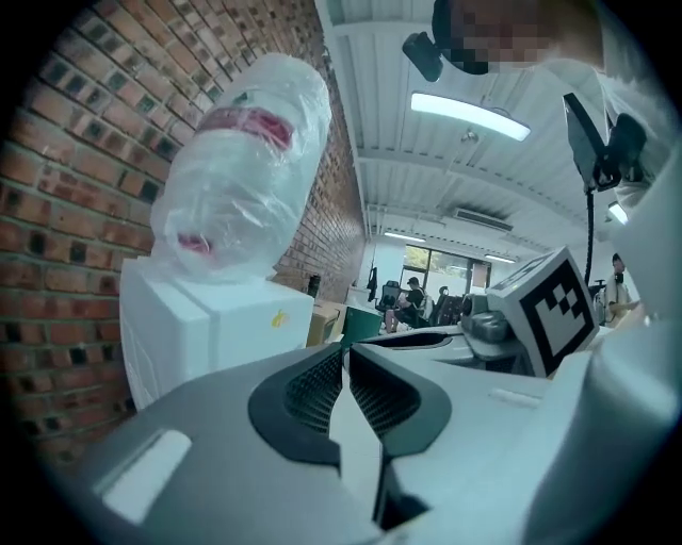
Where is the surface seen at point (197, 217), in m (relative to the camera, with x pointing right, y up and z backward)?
(-0.167, 0.060, -0.144)

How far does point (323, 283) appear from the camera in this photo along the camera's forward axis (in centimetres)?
175.9

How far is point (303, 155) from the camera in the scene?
23.6 centimetres

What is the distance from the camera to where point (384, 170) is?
2.531 metres

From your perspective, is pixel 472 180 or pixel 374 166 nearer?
pixel 472 180

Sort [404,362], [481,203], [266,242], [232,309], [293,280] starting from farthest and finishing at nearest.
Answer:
[481,203] → [293,280] → [266,242] → [232,309] → [404,362]

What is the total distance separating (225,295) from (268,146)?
8.02 inches

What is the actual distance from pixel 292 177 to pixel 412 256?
4.586 meters

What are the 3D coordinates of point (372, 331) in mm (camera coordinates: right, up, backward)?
(261, -545, -1348)

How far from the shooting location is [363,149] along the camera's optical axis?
6.940ft

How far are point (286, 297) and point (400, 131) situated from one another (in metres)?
2.499

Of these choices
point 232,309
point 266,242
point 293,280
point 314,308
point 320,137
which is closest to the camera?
point 232,309

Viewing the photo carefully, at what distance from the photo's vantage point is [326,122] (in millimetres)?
267

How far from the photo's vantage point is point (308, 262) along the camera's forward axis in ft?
4.213

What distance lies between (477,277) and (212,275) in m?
5.840

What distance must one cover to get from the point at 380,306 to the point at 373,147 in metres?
3.348

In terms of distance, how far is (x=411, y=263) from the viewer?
4338 millimetres

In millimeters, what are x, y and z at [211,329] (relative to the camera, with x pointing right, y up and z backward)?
(-108, -49, -106)

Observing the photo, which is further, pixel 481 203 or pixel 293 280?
pixel 481 203

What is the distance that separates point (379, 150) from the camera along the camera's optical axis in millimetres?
2072

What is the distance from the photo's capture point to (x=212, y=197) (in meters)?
0.149

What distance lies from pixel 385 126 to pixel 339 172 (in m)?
1.070

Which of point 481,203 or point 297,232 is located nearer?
point 297,232
